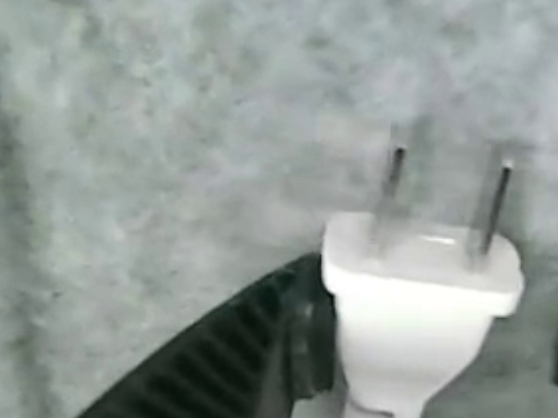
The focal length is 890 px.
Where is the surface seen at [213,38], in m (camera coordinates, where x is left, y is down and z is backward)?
(0.008, -0.020, -0.107)

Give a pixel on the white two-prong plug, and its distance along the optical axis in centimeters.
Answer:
[411,324], 11.5 centimeters

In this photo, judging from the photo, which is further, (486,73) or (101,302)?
(101,302)

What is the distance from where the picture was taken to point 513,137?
109mm

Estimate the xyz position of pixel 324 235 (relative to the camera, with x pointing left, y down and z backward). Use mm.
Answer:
(-6, 3, -117)

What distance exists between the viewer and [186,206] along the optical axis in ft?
0.39

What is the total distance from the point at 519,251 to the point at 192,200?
0.04 metres

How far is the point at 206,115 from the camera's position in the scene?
112mm

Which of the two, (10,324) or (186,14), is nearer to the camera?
(186,14)

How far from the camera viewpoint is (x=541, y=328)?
0.12 meters

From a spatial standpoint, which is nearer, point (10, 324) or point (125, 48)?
point (125, 48)

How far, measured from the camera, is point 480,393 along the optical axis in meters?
0.13

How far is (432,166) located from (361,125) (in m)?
0.01

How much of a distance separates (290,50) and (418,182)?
24 mm

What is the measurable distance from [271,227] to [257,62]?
0.075ft

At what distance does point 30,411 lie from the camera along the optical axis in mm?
137

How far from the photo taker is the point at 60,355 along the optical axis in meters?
0.13

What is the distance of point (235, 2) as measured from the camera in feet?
0.34
